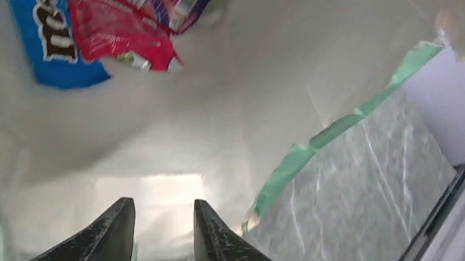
Do I correct left or right to get aligned with the blue packet at (46, 46)?
Left

Along the gripper's pointing direction, how far is the fingertip plane from the blue packet at (46, 46)? Roughly is fine.
0.15 metres

